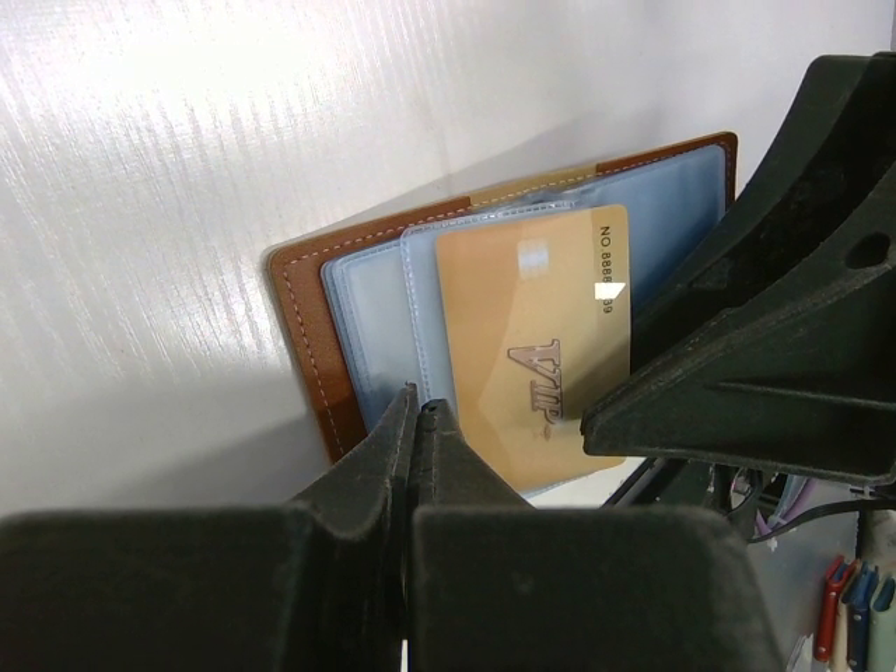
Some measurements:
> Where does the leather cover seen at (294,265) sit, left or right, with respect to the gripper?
left
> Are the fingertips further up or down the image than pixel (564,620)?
up
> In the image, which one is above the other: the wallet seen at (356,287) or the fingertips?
the wallet seen at (356,287)
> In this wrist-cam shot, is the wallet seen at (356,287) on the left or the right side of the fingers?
left
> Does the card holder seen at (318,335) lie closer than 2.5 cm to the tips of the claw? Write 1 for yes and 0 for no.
0
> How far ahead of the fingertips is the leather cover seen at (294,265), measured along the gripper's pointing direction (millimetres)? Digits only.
16
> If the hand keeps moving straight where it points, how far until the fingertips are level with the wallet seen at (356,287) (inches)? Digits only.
0.6
